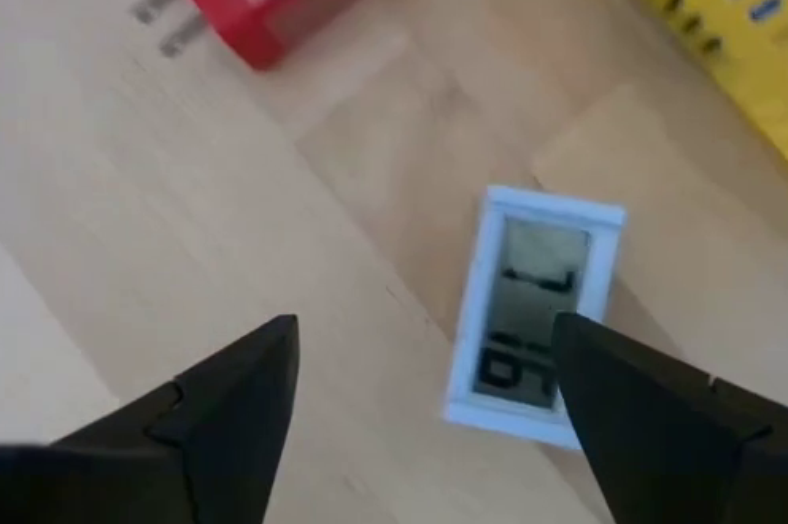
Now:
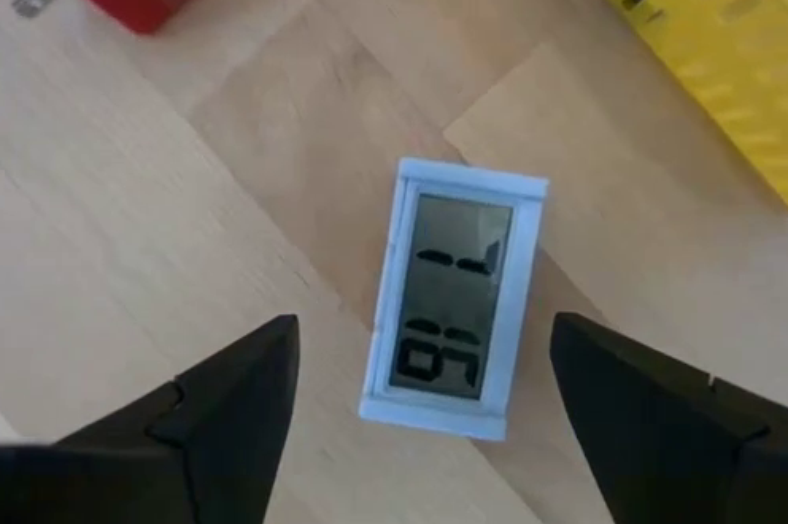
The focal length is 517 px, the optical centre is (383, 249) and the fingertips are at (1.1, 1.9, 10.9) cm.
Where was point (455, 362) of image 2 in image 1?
[532, 374]
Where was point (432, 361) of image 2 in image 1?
[512, 371]
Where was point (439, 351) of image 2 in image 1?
[519, 363]
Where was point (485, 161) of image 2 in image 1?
[566, 189]
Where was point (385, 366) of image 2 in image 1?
[468, 374]
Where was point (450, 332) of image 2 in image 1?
[531, 346]
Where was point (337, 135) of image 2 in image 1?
[429, 163]
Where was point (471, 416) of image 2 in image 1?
[542, 423]
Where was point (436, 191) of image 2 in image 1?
[520, 216]
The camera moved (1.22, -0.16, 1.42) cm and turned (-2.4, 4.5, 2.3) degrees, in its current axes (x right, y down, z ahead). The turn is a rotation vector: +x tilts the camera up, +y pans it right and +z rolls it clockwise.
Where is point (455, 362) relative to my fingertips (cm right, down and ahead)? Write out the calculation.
Same point in image 1: (532, 374)
Lens distortion: small
Corrected for the turn = (532, 374) rotated by (2.4, -4.5, -2.3) degrees = (492, 344)
Shift in x = 492 - 455 = 37 px
Pixels from centre = 492 - 383 = 109 px
Depth = (focal length · move right - pixels from centre · move ahead) / shift = (517 · 1.22 - 109 · 1.42) / 37 = (630.74 - 154.78) / 37 = 475.96 / 37 = 12.9 cm
Right of the camera = (x - centre x) · depth / focal length = (455 - 383) · 12.9 / 517 = 1.8 cm
Down from the camera = (y - centre y) · depth / focal length = (362 - 249) · 12.9 / 517 = 2.8 cm
From the fingertips = (right, down, depth) - fingertips = (1.8, 2.8, 12.9) - (1.1, 1.9, 10.9) = (0.7, 0.9, 2.0) cm
Would closing now pinch that exact spot? no
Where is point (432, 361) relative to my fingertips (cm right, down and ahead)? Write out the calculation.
Same point in image 1: (512, 371)
Lens distortion: small
Corrected for the turn = (512, 371) rotated by (2.4, -4.5, -2.3) degrees = (473, 342)
Shift in x = 473 - 432 = 41 px
Pixels from centre = 473 - 383 = 90 px
Depth = (focal length · move right - pixels from centre · move ahead) / shift = (517 · 1.22 - 90 · 1.42) / 41 = (630.74 - 127.8) / 41 = 502.94 / 41 = 12.3 cm
Right of the camera = (x - centre x) · depth / focal length = (432 - 383) · 12.3 / 517 = 1.2 cm
Down from the camera = (y - centre y) · depth / focal length = (361 - 249) · 12.3 / 517 = 2.7 cm
From the fingertips = (right, down, depth) - fingertips = (1.2, 2.7, 12.3) - (1.1, 1.9, 10.9) = (0.1, 0.8, 1.4) cm
Would closing now pinch that exact spot? maybe
